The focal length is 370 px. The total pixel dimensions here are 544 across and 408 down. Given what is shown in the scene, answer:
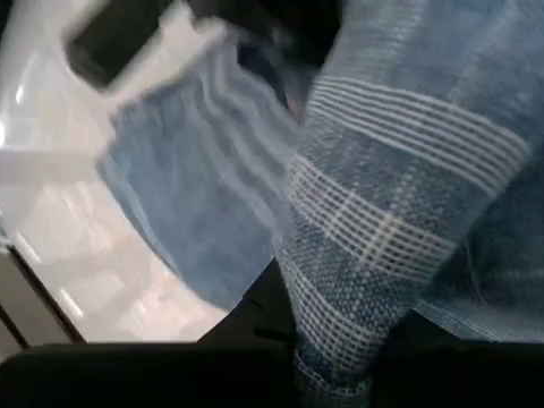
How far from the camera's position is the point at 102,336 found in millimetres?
328

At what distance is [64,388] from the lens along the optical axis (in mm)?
36

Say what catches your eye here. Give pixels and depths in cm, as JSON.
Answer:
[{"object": "striped cloth", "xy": [343, 306], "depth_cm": 6.7}]

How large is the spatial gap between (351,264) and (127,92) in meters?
0.29

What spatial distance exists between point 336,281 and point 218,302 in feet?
0.66

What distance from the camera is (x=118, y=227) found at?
31.2 cm

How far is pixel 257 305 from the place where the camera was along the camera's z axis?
0.232 ft

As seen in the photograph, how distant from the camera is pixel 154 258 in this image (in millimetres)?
293

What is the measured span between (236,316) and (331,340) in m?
0.02

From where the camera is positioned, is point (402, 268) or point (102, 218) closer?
point (402, 268)

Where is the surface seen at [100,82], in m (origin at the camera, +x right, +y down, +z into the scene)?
(-0.063, -0.045, 0.134)

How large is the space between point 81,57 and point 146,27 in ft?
0.08

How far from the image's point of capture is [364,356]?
0.213 ft

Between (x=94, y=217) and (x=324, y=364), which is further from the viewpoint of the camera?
(x=94, y=217)

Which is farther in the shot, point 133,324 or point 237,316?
point 133,324

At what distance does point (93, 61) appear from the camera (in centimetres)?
12.9

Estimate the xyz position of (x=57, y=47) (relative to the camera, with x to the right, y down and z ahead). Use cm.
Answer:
(-20.1, -14.7, 34.0)

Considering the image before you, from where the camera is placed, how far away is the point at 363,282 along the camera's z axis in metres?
0.07
